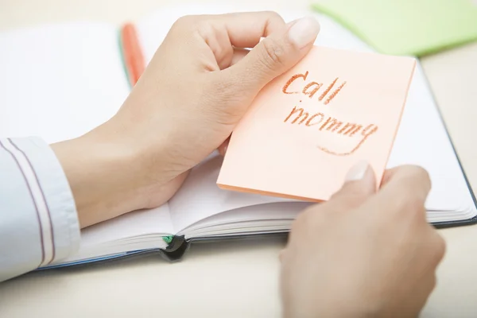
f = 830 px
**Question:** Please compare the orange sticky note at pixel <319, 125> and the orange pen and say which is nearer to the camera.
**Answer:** orange sticky note

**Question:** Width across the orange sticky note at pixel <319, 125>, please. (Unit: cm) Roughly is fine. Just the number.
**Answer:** 7

